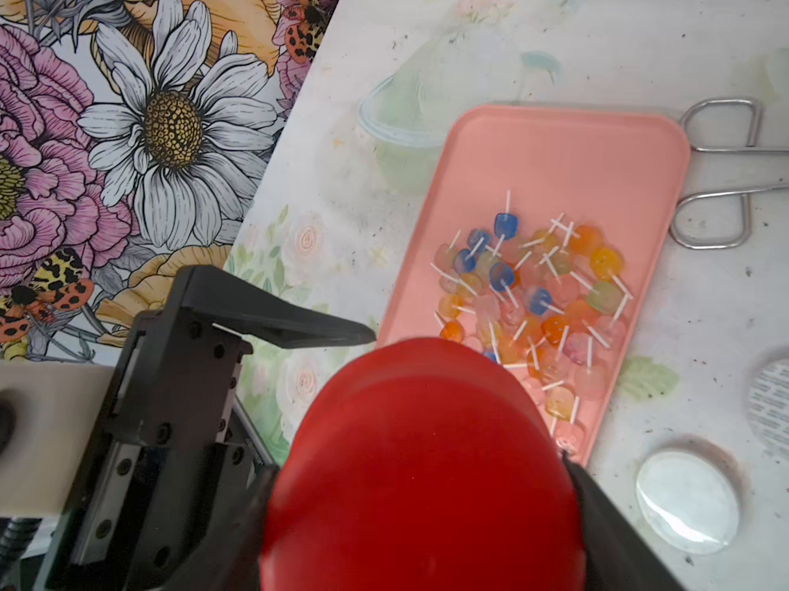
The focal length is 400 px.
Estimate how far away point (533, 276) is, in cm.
33.8
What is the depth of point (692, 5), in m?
0.318
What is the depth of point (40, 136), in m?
0.484
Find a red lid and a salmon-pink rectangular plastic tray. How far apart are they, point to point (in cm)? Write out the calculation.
Red lid: pixel (424, 494), depth ≈ 7.3 cm
Salmon-pink rectangular plastic tray: pixel (593, 165), depth ≈ 33.1 cm
Offset across the image ≈ 18.0 cm
Depth offset = 33.1 - 7.3 = 25.8 cm
Straight-line distance = sqrt(offset across the image^2 + depth offset^2) = sqrt(18.0^2 + 25.8^2) = 31.5 cm
